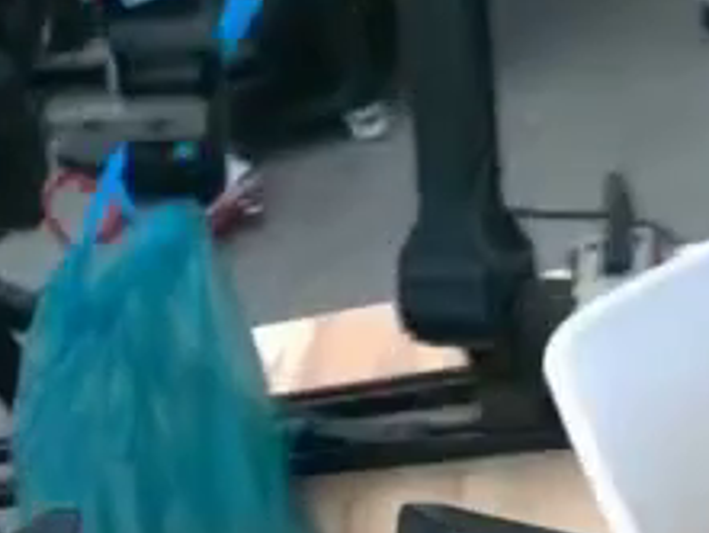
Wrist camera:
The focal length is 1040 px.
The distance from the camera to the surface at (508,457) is 730 millimeters.
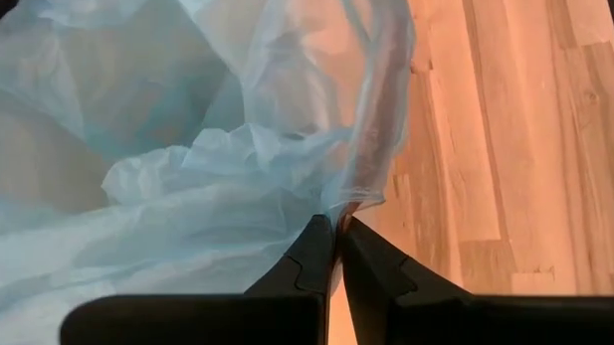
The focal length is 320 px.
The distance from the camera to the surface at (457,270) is 345 millimeters.
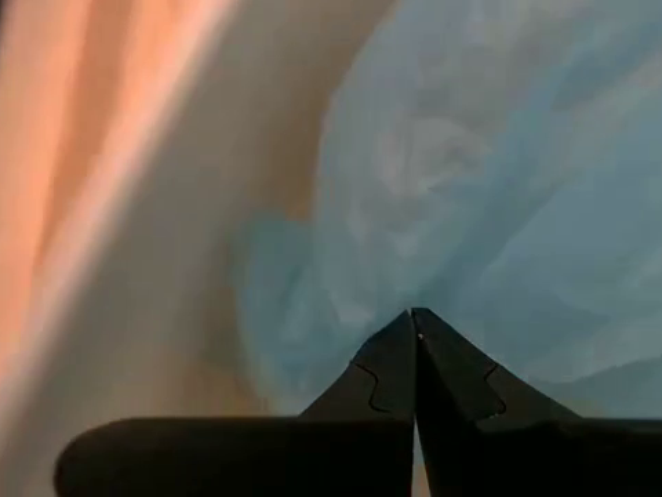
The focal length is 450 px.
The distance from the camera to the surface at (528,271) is 143 millimeters.
